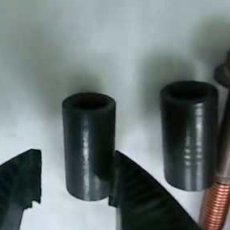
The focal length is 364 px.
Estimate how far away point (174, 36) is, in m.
0.120
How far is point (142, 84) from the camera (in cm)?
12.7
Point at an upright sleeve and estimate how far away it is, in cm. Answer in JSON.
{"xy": [89, 136], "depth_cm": 11.7}
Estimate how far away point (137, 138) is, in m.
0.136
